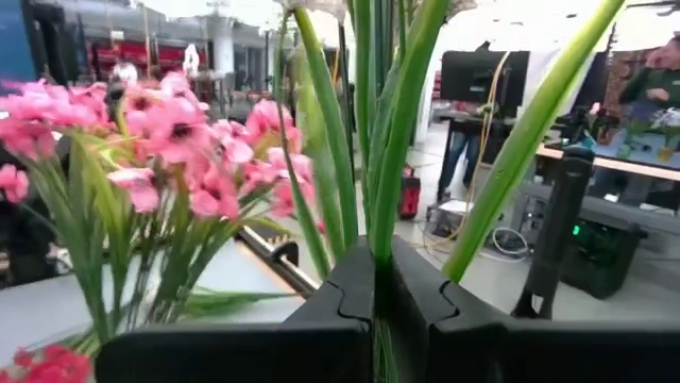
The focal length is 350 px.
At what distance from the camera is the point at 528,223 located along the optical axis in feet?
10.819

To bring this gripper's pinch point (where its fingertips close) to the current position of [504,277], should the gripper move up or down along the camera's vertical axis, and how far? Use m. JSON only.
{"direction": "down", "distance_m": 0.622}

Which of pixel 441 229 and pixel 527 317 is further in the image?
pixel 441 229

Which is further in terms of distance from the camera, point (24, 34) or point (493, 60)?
point (493, 60)

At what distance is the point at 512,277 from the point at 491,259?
0.938ft

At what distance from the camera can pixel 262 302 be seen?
1.995 ft

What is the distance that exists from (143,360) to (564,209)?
2.093 metres

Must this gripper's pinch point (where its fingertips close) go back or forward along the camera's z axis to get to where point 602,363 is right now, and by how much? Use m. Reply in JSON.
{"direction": "back", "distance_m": 0.074}

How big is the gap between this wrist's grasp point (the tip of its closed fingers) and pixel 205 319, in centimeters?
53.4

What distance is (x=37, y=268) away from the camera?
1.922 ft

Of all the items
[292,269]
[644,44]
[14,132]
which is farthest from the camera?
[644,44]

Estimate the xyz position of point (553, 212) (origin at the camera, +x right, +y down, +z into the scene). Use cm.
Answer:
(111.5, 9.9, 181.8)

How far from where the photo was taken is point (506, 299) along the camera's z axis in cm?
235.6

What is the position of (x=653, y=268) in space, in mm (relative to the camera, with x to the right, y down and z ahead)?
(2612, 630, 2874)

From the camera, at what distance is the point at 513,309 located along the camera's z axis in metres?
2.063

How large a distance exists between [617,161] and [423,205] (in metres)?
1.766

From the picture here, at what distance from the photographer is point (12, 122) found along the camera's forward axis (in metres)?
0.248

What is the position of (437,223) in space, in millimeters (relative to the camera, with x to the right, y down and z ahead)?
(986, 317, 3592)

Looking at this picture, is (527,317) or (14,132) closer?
(14,132)

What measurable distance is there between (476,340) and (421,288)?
2.6cm

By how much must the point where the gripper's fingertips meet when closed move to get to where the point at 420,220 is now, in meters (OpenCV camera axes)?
(0.816, 0.271, 3.560)

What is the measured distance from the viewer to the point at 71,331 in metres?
0.500

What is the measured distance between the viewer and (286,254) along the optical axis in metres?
0.756

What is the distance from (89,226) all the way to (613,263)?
10.256 ft

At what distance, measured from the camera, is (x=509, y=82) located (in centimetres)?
289.8

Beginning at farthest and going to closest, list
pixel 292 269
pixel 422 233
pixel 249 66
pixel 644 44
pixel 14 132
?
pixel 249 66
pixel 422 233
pixel 644 44
pixel 292 269
pixel 14 132

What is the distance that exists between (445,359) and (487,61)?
133.73 inches
